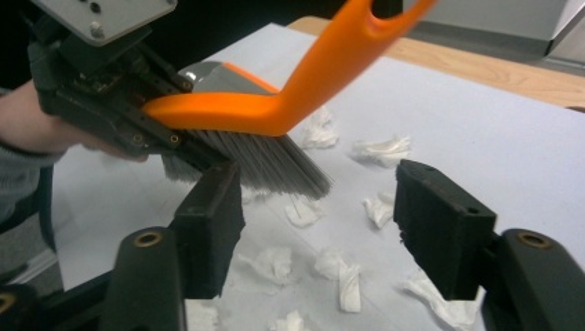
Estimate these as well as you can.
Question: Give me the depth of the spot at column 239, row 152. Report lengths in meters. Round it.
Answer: Depth: 0.21 meters.

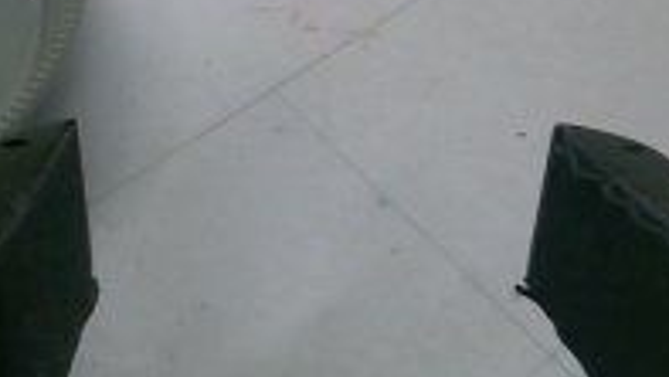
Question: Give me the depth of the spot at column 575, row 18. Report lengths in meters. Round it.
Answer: Depth: 0.21 meters.

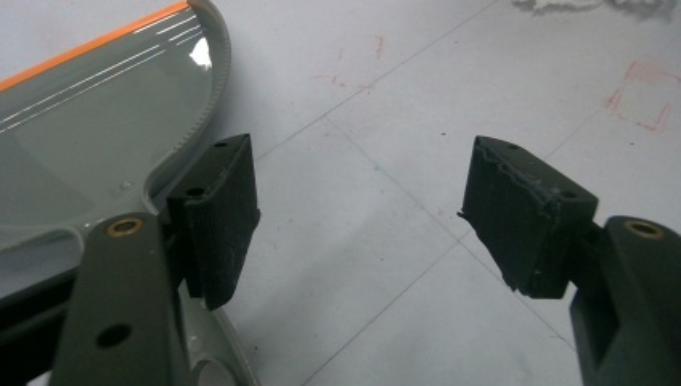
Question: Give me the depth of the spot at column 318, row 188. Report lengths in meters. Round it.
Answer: Depth: 0.17 meters.

